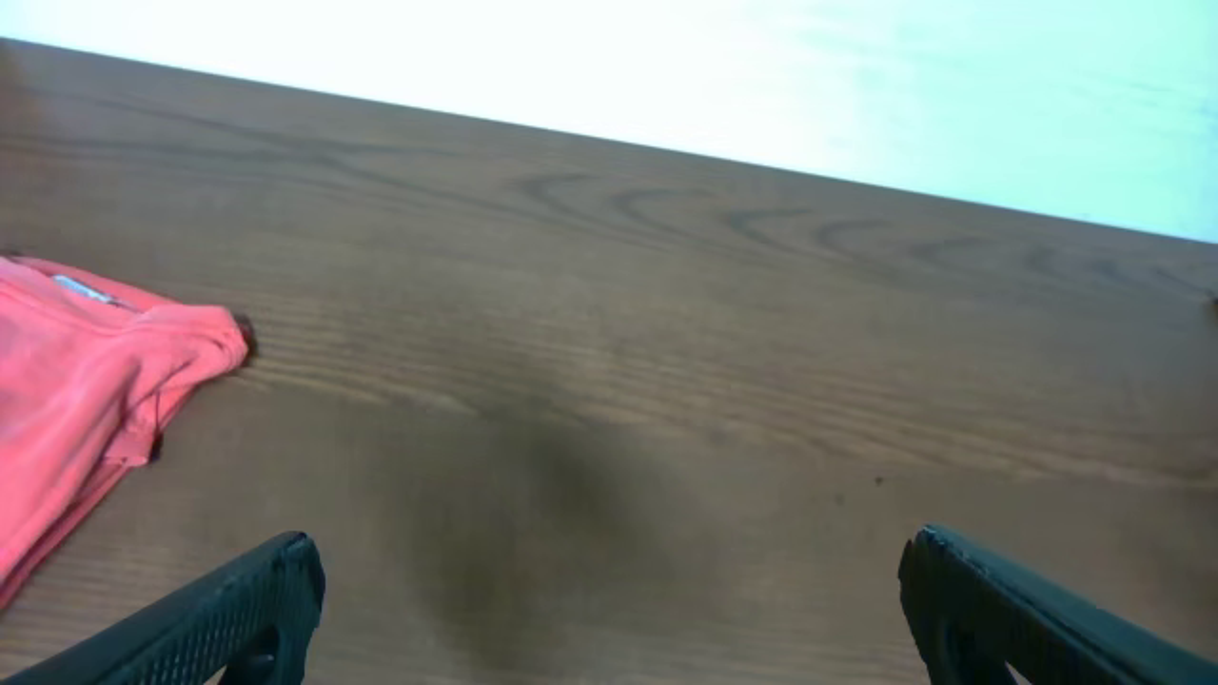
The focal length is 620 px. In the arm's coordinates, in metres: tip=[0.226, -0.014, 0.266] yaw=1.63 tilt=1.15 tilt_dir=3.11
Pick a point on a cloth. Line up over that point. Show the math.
Cloth: at (111, 351)
Where the gripper would land: below the image
Offset right in the image ≈ -0.252 m
Offset up in the image ≈ 0.188 m
Image right, in the arm's axes = (cos(yaw), sin(yaw)) = (cos(1.63), sin(1.63)) = (-0.059, 0.998)
Image up, in the arm's axes = (-sin(yaw), cos(yaw)) = (-0.998, -0.059)
Move = offset right * image right + offset up * image up = -0.252 * (-0.059, 0.998) + 0.188 * (-0.998, -0.059) = (-0.173, -0.263) m
Target = tip + move = (0.226, -0.014) + (-0.173, -0.263) = (0.053, -0.277) m
Distance to move = sqrt((-0.173)^2 + (-0.263)^2) = 0.315 m
Lined up before moving (within 0.02 m)? 0.315 >= 0.02, so no
